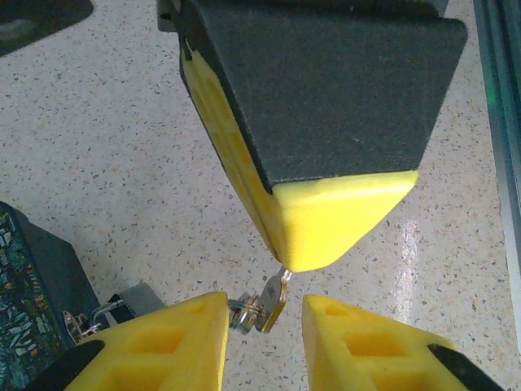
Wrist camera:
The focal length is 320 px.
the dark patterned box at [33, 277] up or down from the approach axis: down
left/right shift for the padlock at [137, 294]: 8.5 cm to the left
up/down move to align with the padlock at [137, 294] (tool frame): 8.1 cm down
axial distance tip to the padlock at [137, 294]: 8.8 cm
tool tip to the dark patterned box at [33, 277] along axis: 5.2 cm
